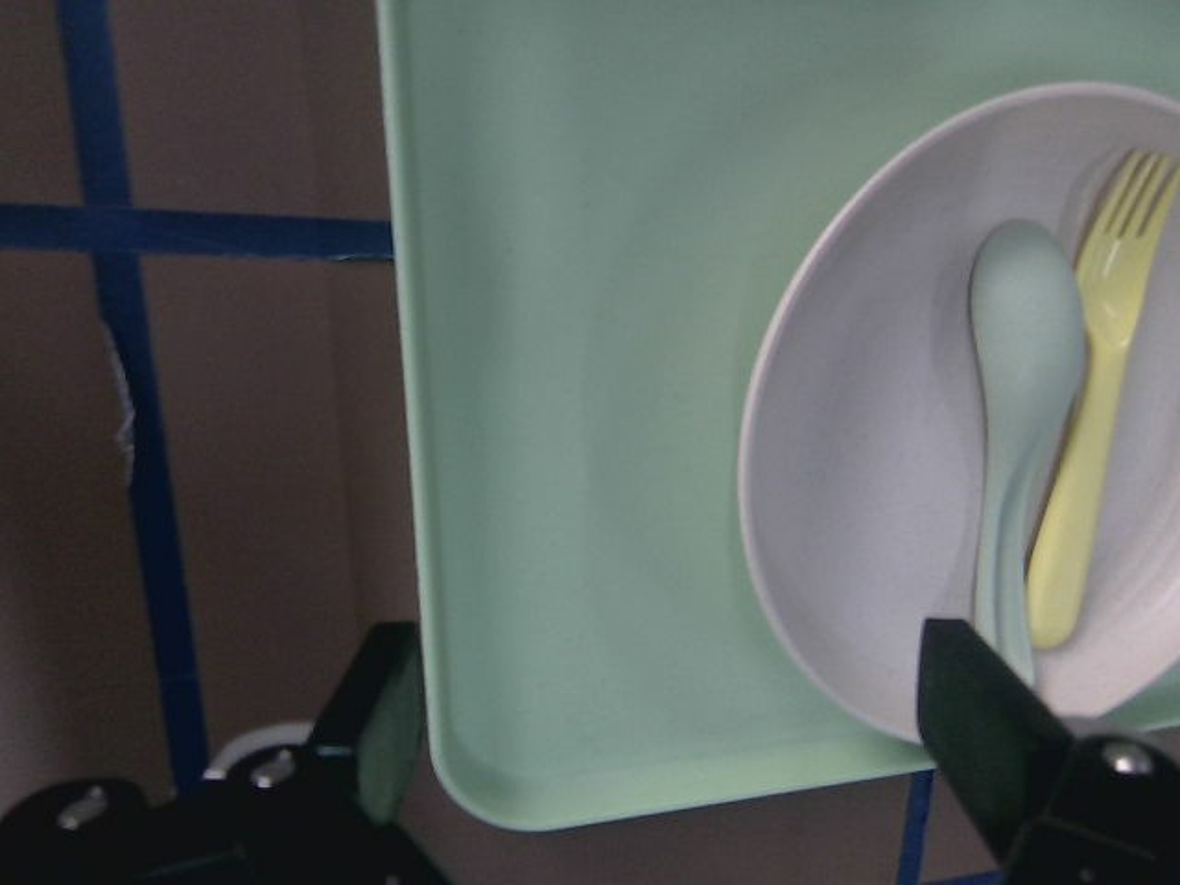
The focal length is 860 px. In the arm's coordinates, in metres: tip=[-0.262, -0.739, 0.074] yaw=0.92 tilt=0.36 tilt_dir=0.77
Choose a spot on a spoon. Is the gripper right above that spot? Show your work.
Spoon: pixel (1026, 303)
Where the gripper would land: (566, 532)
Gap right in the picture ≈ 0.117 m
Gap up in the picture ≈ 0.054 m
Picture right, in the arm's axes = (cos(yaw), sin(yaw)) = (cos(0.92), sin(0.92)) = (0.606, 0.796)
Picture up, in the arm's axes = (-sin(yaw), cos(yaw)) = (-0.796, 0.606)
Move = gap right * picture right + gap up * picture up = 0.117 * (0.606, 0.796) + 0.054 * (-0.796, 0.606) = (0.028, 0.126) m
Goal = tip + move = (-0.262, -0.739) + (0.028, 0.126) = (-0.234, -0.613) m
Distance to move = sqrt(0.028^2 + 0.126^2) = 0.129 m
Lined up (within 0.02 m)? 0.129 >= 0.02, so no
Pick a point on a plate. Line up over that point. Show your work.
Plate: pixel (861, 423)
Where the gripper would land: (566, 532)
Gap right in the picture ≈ 0.081 m
Gap up in the picture ≈ 0.022 m
Picture right, in the arm's axes = (cos(yaw), sin(yaw)) = (cos(0.92), sin(0.92)) = (0.606, 0.796)
Picture up, in the arm's axes = (-sin(yaw), cos(yaw)) = (-0.796, 0.606)
Move = gap right * picture right + gap up * picture up = 0.081 * (0.606, 0.796) + 0.022 * (-0.796, 0.606) = (0.032, 0.078) m
Goal = tip + move = (-0.262, -0.739) + (0.032, 0.078) = (-0.230, -0.661) m
Distance to move = sqrt(0.032^2 + 0.078^2) = 0.084 m
Lined up before moving (within 0.02 m)? 0.084 >= 0.02, so no
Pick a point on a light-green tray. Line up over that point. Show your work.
Light-green tray: pixel (620, 170)
Where the gripper would land: (566, 532)
Gap right in the picture ≈ 0.013 m
Gap up in the picture ≈ 0.087 m
Picture right, in the arm's axes = (cos(yaw), sin(yaw)) = (cos(0.92), sin(0.92)) = (0.606, 0.796)
Picture up, in the arm's axes = (-sin(yaw), cos(yaw)) = (-0.796, 0.606)
Move = gap right * picture right + gap up * picture up = 0.013 * (0.606, 0.796) + 0.087 * (-0.796, 0.606) = (-0.061, 0.063) m
Goal = tip + move = (-0.262, -0.739) + (-0.061, 0.063) = (-0.323, -0.676) m
Distance to move = sqrt((-0.061)^2 + 0.063^2) = 0.088 m
Lined up before moving (within 0.02 m)? 0.088 >= 0.02, so no
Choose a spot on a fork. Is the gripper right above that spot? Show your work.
Fork: pixel (1112, 268)
Where the gripper would land: (566, 532)
Gap right in the picture ≈ 0.147 m
Gap up in the picture ≈ 0.061 m
Picture right, in the arm's axes = (cos(yaw), sin(yaw)) = (cos(0.92), sin(0.92)) = (0.606, 0.796)
Picture up, in the arm's axes = (-sin(yaw), cos(yaw)) = (-0.796, 0.606)
Move = gap right * picture right + gap up * picture up = 0.147 * (0.606, 0.796) + 0.061 * (-0.796, 0.606) = (0.041, 0.154) m
Goal = tip + move = (-0.262, -0.739) + (0.041, 0.154) = (-0.221, -0.585) m
Distance to move = sqrt(0.041^2 + 0.154^2) = 0.159 m
Lined up (within 0.02 m)? 0.159 >= 0.02, so no
